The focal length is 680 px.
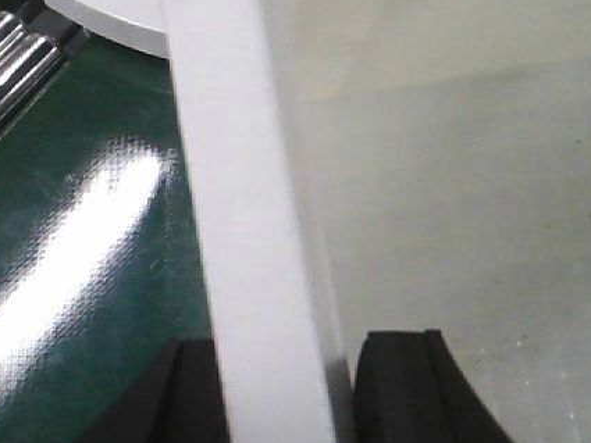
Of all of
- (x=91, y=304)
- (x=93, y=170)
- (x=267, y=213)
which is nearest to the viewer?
(x=267, y=213)

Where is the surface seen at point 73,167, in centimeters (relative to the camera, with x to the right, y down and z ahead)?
(-15.8, -3.9, 49.2)

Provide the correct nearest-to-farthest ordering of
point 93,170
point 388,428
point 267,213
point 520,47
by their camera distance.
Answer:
point 388,428, point 267,213, point 520,47, point 93,170

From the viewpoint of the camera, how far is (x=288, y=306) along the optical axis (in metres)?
0.099

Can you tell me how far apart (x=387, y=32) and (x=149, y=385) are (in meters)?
0.227

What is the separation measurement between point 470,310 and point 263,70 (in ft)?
0.736

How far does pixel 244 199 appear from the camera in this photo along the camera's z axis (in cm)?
10.5

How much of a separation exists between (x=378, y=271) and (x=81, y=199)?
0.253 metres

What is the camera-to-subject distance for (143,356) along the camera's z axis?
43.1 cm

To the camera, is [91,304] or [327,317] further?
[91,304]

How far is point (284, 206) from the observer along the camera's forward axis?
10.5cm

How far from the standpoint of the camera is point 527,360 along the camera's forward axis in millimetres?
303

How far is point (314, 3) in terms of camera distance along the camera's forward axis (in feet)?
0.824

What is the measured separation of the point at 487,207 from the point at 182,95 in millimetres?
236

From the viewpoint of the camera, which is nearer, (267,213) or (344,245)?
(267,213)

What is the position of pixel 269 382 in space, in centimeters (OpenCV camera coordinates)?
(-0.4, 2.1, 9.2)

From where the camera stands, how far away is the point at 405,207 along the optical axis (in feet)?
1.054

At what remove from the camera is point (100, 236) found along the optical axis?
46.8 cm

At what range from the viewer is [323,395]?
0.093 metres

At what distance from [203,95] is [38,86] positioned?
46.2cm

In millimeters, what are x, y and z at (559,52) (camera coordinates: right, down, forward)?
(120, -77, 314)

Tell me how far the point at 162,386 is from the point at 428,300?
0.230 meters

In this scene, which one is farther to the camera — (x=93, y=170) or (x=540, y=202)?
(x=93, y=170)
